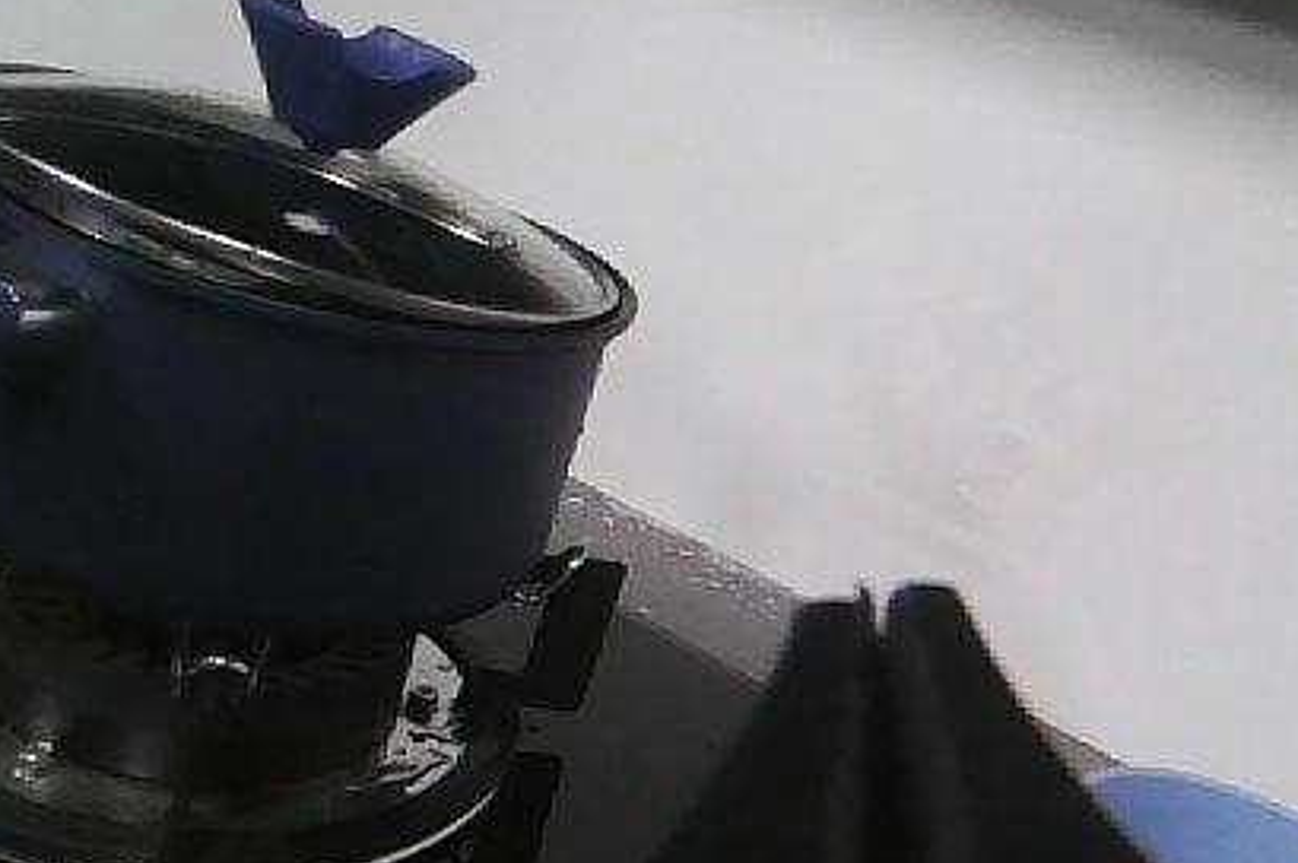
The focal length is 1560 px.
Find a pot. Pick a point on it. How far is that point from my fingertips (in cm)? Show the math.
Where the fingertips would meet: pixel (909, 709), depth ≈ 11.7 cm
Pot: pixel (261, 379), depth ≈ 33.0 cm
Forward = object depth - fingertip depth = 33.0 - 11.7 = 21.3 cm
Right of the fingertips ≈ -13.1 cm
Down from the fingertips ≈ -1.1 cm
Total distance = √(forward² + right² + down²) = √(21.3² + (-13.1)² + (-1.1)²) = 25.0 cm
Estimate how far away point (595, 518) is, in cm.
65.6
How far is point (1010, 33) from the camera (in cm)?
59.9
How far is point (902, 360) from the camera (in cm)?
62.5
